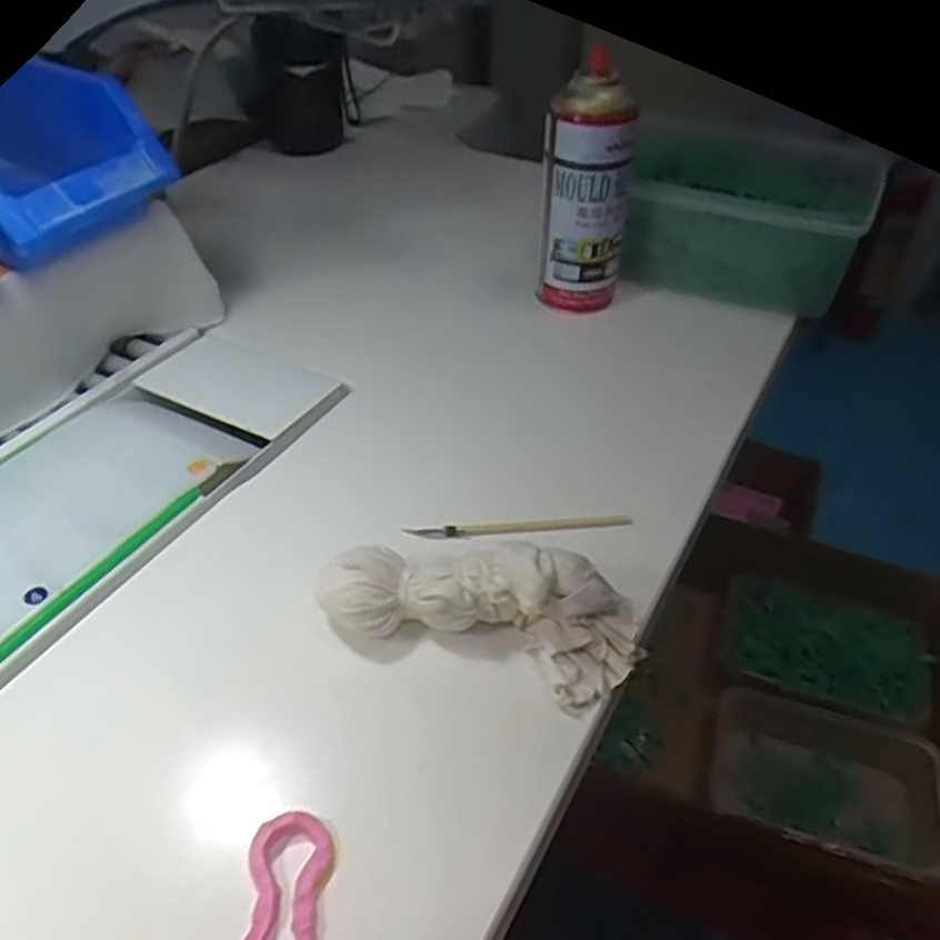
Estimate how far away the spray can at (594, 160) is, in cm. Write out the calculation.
Opposite edges: (601, 44), (568, 310)
Real span ~ 20.4 cm
Apparent span = sqrt((601 - 568)**2 + (310 - 44)**2) = 268 px
Focal length ~ 810 px
Distance = focal length * real span / apparent span = 810 * 20.4 / 268 = 61.7 cm
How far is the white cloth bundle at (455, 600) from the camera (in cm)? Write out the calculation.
Opposite edges: (344, 552), (641, 658)
Real span ~ 15.4 cm
Apparent span = sqrt((641 - 344)**2 + (658 - 552)**2) = 315 px
Distance = focal length * real span / apparent span = 810 * 15.4 / 315 = 39.6 cm
